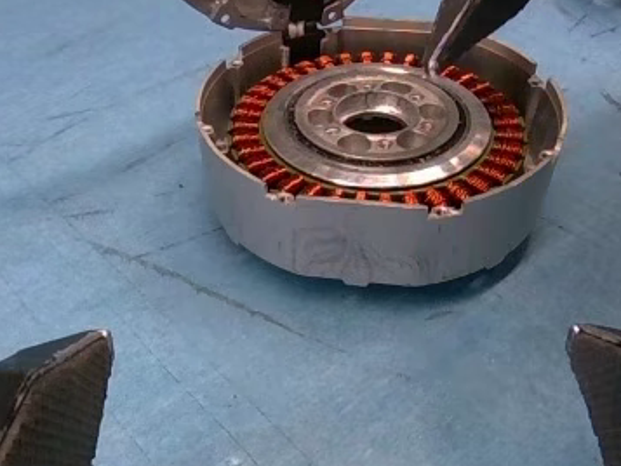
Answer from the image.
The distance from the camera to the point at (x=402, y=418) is 14.8 centimetres.
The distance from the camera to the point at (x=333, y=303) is 17.4 centimetres.
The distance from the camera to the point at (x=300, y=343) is 16.4 centimetres.
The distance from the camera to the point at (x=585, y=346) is 9.8 centimetres.
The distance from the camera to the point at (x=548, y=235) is 19.2 centimetres.
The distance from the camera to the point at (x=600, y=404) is 9.4 centimetres.
